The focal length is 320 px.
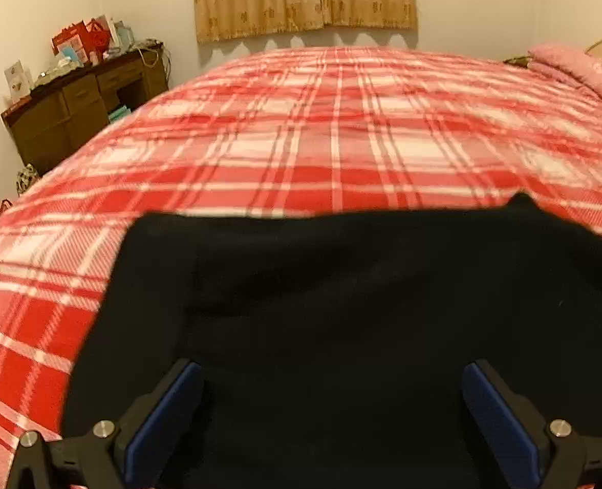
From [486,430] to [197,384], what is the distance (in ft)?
0.337

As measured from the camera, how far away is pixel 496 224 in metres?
0.160

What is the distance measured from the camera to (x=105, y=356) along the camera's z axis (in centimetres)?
11.7

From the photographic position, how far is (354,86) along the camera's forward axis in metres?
0.495

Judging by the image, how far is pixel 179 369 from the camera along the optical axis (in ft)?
0.322

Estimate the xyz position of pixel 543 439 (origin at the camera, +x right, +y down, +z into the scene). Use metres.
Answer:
(0.060, 0.048, 0.049)

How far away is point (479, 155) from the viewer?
0.872 ft

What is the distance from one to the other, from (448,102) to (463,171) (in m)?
0.252

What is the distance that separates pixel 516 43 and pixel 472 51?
388 mm

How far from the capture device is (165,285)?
0.142m

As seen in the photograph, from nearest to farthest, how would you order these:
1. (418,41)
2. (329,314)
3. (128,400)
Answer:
(128,400) < (329,314) < (418,41)

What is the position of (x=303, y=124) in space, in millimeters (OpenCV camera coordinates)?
(1, -140, 347)

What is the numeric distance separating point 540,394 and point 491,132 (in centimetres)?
32.7

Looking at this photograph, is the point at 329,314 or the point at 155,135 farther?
the point at 155,135

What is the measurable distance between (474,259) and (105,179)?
12.73 inches

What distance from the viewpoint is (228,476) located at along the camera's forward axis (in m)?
0.087

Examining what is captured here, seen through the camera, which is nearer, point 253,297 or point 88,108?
point 253,297

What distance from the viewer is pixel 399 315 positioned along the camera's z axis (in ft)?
0.439

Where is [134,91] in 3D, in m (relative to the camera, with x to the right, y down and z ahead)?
(-1.198, -1.104, 1.817)

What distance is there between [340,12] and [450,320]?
2242mm

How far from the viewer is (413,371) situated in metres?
0.113

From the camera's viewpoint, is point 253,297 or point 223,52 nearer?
point 253,297

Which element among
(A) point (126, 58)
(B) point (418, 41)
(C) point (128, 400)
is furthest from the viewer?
(B) point (418, 41)
